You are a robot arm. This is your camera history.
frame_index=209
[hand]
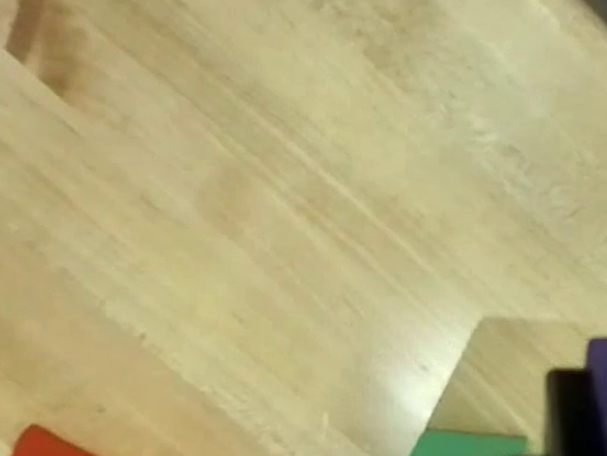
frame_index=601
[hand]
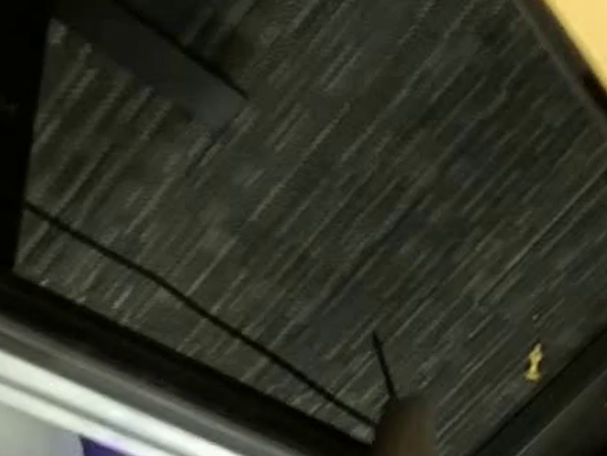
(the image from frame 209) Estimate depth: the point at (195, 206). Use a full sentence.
The camera depth at the point at (195, 206) is 341 mm.
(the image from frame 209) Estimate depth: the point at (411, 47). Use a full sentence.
Looking through the camera, the point at (411, 47) is about 296 mm away.
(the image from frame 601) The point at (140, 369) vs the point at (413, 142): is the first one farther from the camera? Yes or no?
No.
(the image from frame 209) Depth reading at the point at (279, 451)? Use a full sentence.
The distance from the camera to the point at (279, 451) is 363 mm.
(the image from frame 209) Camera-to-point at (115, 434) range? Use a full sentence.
The point at (115, 434) appears at a camera distance of 386 mm.
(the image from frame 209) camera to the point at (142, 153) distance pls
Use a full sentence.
The point at (142, 153) lies at roughly 341 mm from the camera.
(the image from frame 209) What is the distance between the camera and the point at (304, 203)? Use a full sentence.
The estimated depth of the point at (304, 203) from the camera is 326 mm.
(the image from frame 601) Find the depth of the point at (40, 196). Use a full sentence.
The distance from the camera to the point at (40, 196) is 1508 mm.
